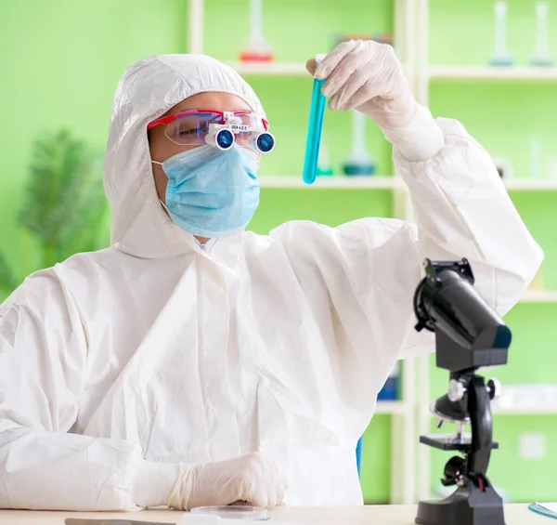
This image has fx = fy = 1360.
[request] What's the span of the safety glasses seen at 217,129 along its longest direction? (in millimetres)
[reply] 169 mm
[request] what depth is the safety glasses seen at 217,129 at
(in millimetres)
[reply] 1829 mm
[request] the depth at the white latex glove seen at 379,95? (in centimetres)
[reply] 170.1 cm
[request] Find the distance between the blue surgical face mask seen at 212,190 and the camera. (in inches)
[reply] 72.9 in
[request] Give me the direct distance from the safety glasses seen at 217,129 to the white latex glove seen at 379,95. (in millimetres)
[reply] 246 mm
